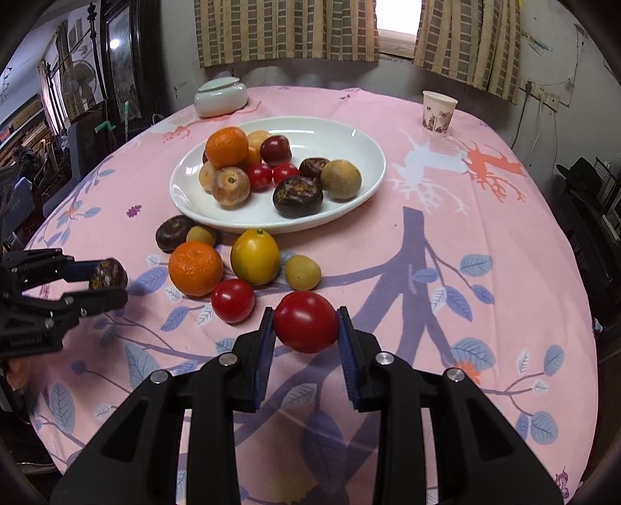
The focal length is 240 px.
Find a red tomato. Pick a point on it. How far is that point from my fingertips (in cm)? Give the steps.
Where the fingertips would meet: at (309, 319), depth: about 12.9 cm
Red tomato: at (306, 322), depth: about 10.4 cm
Ahead = object depth - fingertip depth = 10.4 - 12.9 = -2.5 cm
Right of the fingertips: about -0.2 cm
Down from the fingertips: about -0.6 cm
Total distance = sqrt(ahead^2 + right^2 + down^2) = sqrt((-2.5)^2 + (-0.2)^2 + (-0.6)^2) = 2.6 cm
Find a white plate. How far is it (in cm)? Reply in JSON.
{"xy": [349, 133], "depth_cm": 30.3}
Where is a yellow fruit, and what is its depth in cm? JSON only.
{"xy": [255, 256], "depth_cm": 16.3}
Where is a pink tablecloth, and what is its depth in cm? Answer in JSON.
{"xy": [446, 240], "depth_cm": 20.9}
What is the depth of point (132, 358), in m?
0.139
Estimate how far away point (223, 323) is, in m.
0.165
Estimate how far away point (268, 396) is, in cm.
13.1
